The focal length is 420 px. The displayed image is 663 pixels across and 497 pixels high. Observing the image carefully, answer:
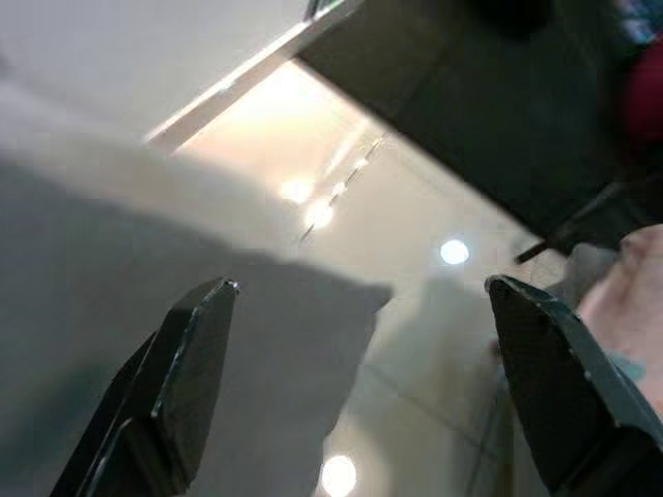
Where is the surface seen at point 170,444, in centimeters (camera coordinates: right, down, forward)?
(-2.7, 3.4, 7.2)

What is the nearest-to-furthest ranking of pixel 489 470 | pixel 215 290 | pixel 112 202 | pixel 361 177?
1. pixel 215 290
2. pixel 112 202
3. pixel 489 470
4. pixel 361 177

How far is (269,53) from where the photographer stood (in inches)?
40.92

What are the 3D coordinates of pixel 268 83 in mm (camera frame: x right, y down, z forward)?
(-161, -442, 1133)

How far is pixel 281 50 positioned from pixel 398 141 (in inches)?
15.70

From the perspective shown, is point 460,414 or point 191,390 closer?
point 191,390

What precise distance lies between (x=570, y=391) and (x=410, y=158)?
115.9 centimetres

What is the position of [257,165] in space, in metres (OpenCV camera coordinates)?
(-0.171, -0.197, 1.010)

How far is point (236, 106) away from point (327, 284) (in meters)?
0.831

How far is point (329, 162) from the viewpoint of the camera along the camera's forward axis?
42.76 inches

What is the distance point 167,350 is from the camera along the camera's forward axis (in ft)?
0.251

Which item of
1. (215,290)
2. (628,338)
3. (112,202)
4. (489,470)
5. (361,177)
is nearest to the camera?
(215,290)

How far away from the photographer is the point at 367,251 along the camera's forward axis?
3.295 feet

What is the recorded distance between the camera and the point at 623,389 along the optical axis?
0.068 meters

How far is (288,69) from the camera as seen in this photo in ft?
3.860

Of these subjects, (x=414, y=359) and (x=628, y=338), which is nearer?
(x=628, y=338)

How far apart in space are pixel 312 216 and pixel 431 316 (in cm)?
36.5

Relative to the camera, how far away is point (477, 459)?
881 mm

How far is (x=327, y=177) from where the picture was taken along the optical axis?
3.485ft

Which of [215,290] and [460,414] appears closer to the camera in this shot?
[215,290]

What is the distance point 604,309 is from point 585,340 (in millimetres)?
616

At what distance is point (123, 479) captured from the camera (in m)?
0.065

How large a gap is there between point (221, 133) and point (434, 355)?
724 millimetres
